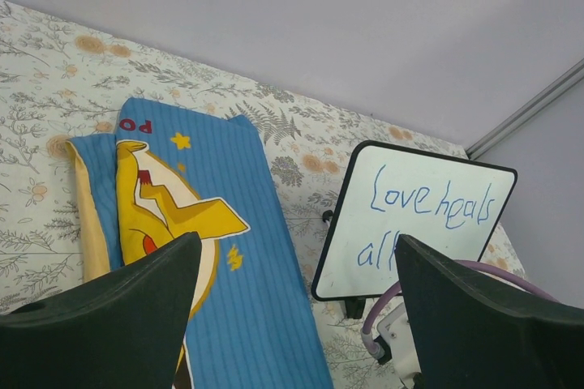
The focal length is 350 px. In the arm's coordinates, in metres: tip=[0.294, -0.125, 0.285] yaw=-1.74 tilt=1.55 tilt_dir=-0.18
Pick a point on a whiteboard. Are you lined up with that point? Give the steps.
Whiteboard: at (426, 194)
Where the gripper would land if lowered straight down: (177, 370)
Error right in the image: about 0.237 m
Error up in the image: about 0.204 m
Image right, in the arm's axes = (cos(yaw), sin(yaw)) = (cos(-1.74), sin(-1.74)) = (-0.168, -0.986)
Image up, in the arm's axes = (-sin(yaw), cos(yaw)) = (0.986, -0.168)
Move = error right * image right + error up * image up = 0.237 * (-0.168, -0.986) + 0.204 * (0.986, -0.168) = (0.161, -0.268) m
Goal = tip + move = (0.294, -0.125) + (0.161, -0.268) = (0.455, -0.393) m
Distance to move = sqrt(0.161^2 + (-0.268)^2) = 0.313 m
Lined up (within 0.02 m)? 0.313 >= 0.02, so no
